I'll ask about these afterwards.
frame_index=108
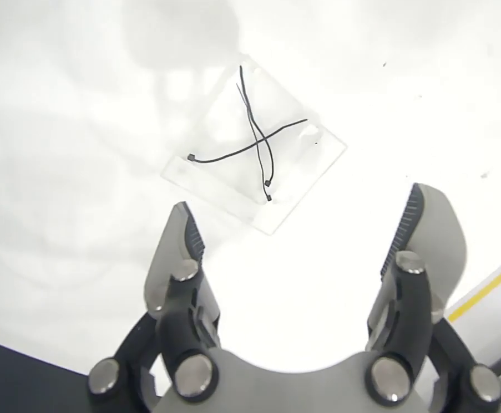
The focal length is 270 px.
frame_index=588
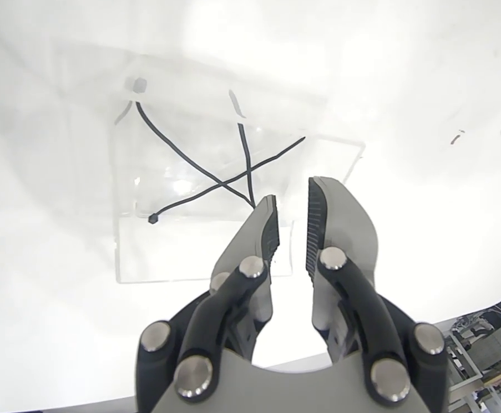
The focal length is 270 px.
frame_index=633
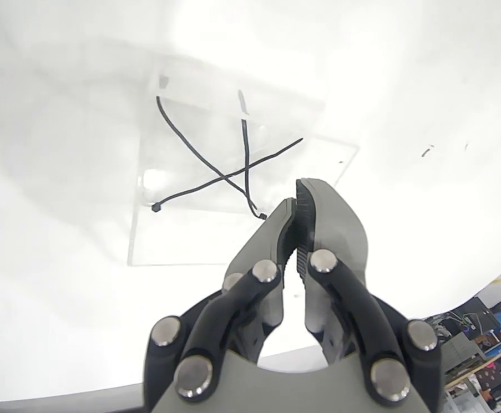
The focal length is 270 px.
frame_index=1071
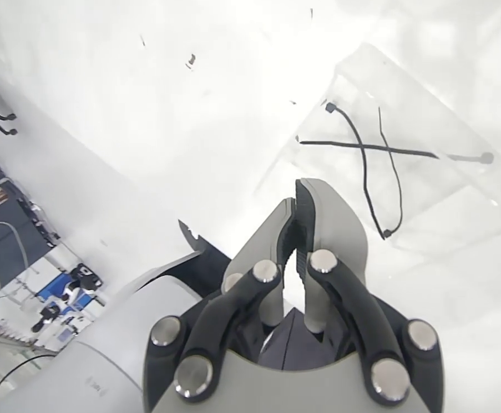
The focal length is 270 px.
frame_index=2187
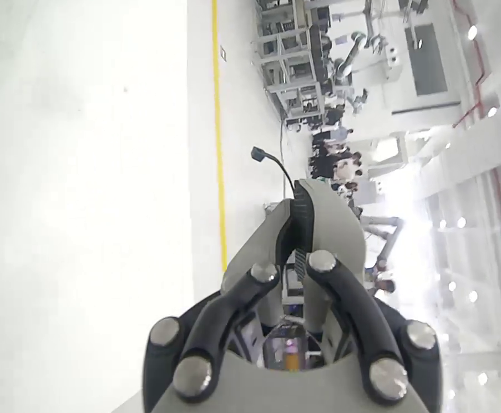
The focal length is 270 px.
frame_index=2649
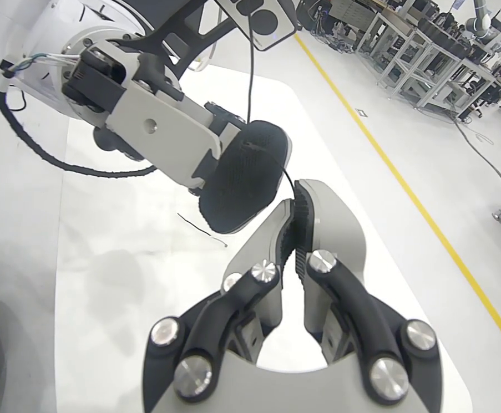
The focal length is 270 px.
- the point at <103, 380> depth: 31cm
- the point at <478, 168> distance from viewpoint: 320cm
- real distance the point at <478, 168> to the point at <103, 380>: 448cm
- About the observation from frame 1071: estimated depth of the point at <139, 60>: 20cm
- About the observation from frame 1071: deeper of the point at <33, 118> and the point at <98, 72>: the point at <33, 118>
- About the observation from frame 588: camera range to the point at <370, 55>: 12cm
